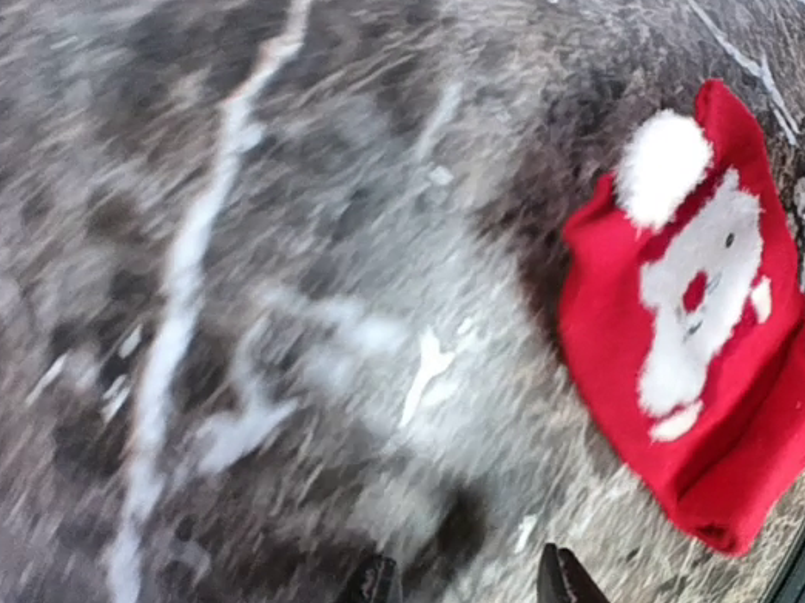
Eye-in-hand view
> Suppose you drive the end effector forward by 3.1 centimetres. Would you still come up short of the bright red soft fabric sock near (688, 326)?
yep
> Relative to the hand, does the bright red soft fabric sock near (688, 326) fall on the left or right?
Hmm, right.
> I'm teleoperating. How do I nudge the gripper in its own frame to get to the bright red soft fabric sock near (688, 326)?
It's 5.2 centimetres right, 3.0 centimetres up and 4.1 centimetres forward in the gripper's frame.
